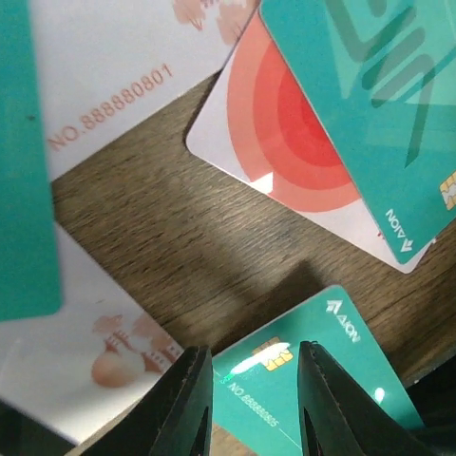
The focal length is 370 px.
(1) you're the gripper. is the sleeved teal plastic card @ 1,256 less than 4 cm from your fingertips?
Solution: No
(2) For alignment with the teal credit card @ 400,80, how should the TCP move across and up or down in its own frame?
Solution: Right by 3.6 cm, up by 6.7 cm
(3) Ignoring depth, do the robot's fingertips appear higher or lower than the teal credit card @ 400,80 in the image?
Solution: Lower
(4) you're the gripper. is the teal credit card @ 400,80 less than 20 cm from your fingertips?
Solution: Yes
